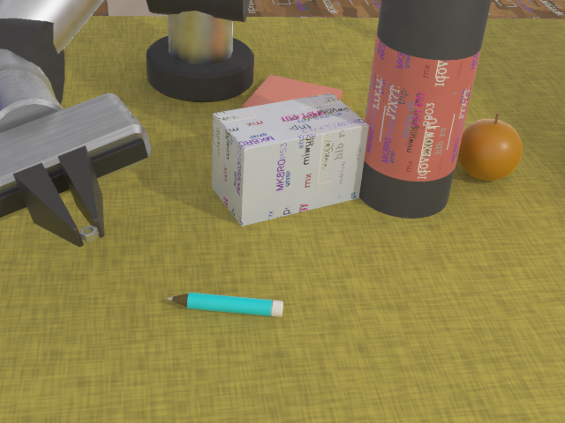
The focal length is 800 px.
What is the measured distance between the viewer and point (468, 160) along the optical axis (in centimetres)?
76.2

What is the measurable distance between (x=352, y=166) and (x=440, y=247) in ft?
0.349

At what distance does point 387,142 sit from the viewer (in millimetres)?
688

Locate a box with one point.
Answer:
(287,157)

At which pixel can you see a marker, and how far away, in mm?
(229, 304), 597 mm

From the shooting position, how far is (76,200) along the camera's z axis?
553mm

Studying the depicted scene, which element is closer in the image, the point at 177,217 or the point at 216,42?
the point at 177,217

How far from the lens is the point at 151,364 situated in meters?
0.557

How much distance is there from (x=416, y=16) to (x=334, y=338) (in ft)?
0.841

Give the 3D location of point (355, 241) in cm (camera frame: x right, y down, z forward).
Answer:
(6.3, 2.6, 68.9)

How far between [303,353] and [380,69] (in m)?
0.249

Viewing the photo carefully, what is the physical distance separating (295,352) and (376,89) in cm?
24.1

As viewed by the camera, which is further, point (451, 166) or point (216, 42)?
point (216, 42)

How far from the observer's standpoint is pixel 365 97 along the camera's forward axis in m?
0.918

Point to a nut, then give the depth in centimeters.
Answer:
[89,233], 50.5 centimeters

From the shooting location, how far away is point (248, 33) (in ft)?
3.439

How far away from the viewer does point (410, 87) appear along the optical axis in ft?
2.137

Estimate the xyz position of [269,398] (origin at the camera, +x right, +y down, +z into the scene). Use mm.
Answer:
(-9, 126, 537)

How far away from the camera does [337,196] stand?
28.69 inches
